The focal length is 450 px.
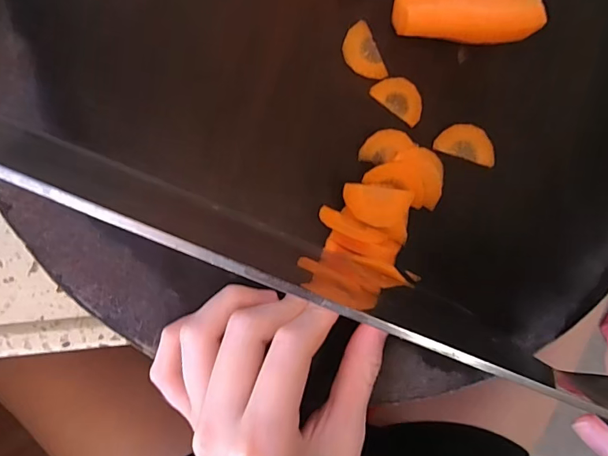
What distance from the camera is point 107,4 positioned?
195mm

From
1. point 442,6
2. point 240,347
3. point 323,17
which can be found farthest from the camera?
point 323,17

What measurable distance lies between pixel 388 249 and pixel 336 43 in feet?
0.317

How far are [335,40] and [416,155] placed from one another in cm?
6.4

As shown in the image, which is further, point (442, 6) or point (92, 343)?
point (92, 343)

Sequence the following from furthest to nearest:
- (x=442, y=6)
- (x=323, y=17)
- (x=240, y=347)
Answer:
(x=323, y=17) > (x=442, y=6) > (x=240, y=347)

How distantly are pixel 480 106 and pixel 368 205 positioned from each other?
7.7 cm

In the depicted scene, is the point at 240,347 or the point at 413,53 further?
the point at 413,53

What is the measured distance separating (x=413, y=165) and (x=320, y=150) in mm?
41

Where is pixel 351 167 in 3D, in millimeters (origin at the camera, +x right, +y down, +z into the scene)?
(21, -27, 203)

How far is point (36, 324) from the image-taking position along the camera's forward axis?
223mm

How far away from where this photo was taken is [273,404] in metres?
0.153

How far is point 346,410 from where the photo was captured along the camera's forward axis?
0.177 metres

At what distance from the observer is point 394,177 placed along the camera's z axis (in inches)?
7.77

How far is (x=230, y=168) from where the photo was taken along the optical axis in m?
0.196

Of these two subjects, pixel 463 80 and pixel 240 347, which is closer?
pixel 240 347

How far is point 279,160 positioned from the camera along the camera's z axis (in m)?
0.200

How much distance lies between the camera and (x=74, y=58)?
0.191 meters

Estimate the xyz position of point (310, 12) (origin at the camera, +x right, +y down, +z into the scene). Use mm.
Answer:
(3, -98, 206)

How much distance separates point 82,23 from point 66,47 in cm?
1.2

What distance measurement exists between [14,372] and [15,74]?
371mm

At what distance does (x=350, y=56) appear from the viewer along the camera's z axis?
205 millimetres

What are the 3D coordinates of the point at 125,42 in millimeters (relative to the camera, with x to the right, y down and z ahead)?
(-77, -79, 195)
